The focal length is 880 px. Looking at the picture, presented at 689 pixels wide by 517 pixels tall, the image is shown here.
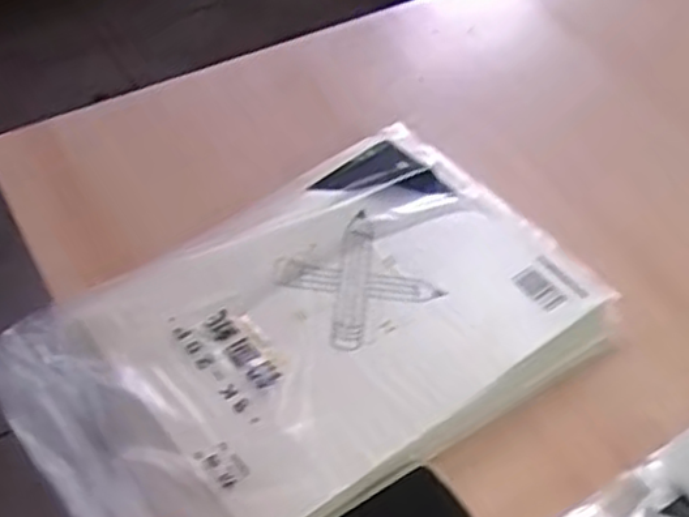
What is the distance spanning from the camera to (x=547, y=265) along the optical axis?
0.788 meters

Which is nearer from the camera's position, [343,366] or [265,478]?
[265,478]

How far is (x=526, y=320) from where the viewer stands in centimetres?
75.1

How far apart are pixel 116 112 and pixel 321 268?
31.5 cm

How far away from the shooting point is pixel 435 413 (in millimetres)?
685

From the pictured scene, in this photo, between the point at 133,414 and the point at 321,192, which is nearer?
the point at 133,414

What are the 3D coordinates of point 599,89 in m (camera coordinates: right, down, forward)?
(0.328, -0.217, 1.178)

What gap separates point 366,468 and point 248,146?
0.447 meters

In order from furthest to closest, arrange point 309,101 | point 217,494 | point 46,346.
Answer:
point 309,101, point 46,346, point 217,494

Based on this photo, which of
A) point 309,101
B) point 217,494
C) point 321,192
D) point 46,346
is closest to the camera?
point 217,494

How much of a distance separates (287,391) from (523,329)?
8.21 inches

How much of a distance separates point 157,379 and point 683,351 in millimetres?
450

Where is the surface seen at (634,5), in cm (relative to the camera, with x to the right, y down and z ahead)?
(38.6, -33.6, 123.2)

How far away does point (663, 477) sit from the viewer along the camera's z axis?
672 millimetres

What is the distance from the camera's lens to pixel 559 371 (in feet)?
2.402

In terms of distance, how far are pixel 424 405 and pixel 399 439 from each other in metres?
0.038

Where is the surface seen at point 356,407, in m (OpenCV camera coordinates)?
(0.009, 0.116, 0.681)

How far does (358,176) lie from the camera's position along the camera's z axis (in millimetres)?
842

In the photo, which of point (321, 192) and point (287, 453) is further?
point (321, 192)

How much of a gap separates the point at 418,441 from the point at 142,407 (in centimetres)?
21.2

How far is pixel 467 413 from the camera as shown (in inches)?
27.31

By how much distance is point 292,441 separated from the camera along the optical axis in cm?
65.7

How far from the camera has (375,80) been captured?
1012 millimetres
